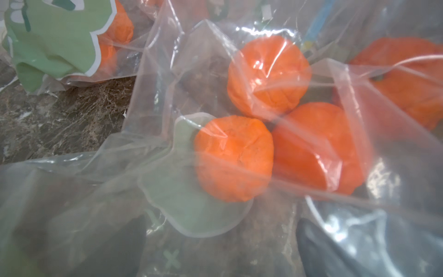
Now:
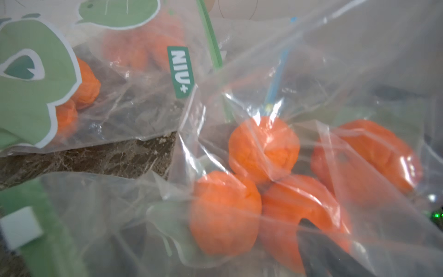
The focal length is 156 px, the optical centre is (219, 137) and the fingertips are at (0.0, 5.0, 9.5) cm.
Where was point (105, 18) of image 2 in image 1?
out of view
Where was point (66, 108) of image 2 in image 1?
[106, 38]
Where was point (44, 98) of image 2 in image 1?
[86, 27]
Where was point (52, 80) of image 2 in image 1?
[90, 10]
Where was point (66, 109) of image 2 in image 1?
[107, 39]
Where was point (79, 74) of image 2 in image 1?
[114, 5]
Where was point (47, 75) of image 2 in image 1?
[87, 6]
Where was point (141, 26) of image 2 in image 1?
out of view
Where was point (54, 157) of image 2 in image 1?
[100, 94]
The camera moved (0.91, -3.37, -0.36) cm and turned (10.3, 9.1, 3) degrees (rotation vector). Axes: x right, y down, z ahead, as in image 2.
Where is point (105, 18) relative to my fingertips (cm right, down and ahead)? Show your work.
Match in image 1: out of view, so can't triangulate
Depth: about 18.2 cm
Right of the camera: about -13.4 cm
Down from the camera: about -13.2 cm
Offset = (right, down, depth) - fingertips = (-13.4, -13.2, 18.2) - (0.0, 5.0, 9.5) = (-13.4, -18.2, 8.7) cm
Is that point where the fingertips would close? no
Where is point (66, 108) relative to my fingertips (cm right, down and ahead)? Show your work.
Match in image 1: (106, 38)
Lens distortion: small, but non-square pixels can throw off triangulation
Depth: about 18.3 cm
Right of the camera: about -18.1 cm
Down from the camera: about -3.3 cm
Offset = (right, down, depth) - fingertips = (-18.1, -3.3, 18.3) - (0.0, 5.0, 9.5) = (-18.1, -8.3, 8.8) cm
Is that point where the fingertips would close? no
